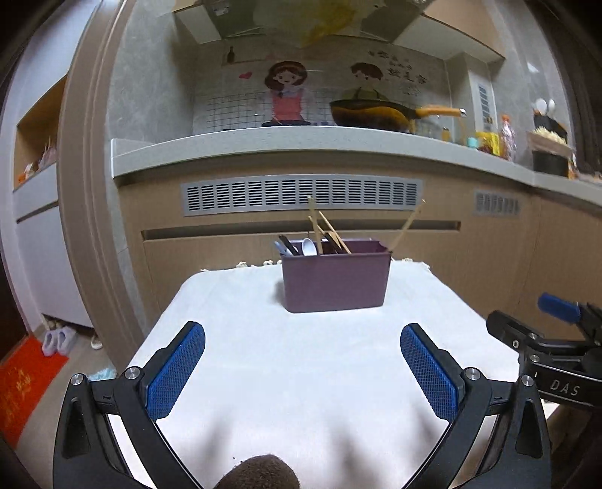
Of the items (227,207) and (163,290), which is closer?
(227,207)

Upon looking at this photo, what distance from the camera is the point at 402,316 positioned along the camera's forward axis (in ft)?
1.19

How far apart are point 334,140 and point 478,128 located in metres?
0.97

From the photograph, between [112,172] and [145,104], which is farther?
[145,104]

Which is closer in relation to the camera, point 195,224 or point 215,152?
point 215,152

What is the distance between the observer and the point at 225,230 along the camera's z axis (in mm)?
534

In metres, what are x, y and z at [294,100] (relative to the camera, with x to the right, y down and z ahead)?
(-0.037, -0.716, 0.906)

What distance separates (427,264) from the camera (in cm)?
58.5

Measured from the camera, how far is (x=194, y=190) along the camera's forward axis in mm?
486

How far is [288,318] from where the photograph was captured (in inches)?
14.85

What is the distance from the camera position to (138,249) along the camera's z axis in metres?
0.52

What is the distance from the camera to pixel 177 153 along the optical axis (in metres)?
0.43

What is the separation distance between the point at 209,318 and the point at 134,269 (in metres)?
0.37

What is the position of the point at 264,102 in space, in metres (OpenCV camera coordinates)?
(-0.173, -0.707, 0.900)

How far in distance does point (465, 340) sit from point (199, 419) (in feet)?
1.27

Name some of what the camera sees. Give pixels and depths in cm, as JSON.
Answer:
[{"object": "purple utensil holder", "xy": [334, 281], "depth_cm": 37.3}, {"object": "vent grille", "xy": [301, 193], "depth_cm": 50.6}, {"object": "yellow-handled pan", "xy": [371, 113], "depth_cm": 61.3}, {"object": "kitchen counter", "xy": [301, 145], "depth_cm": 44.7}, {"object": "white-clothed table", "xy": [301, 376], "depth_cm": 25.7}]

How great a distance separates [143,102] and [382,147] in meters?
0.72

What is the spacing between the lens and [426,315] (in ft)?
1.19
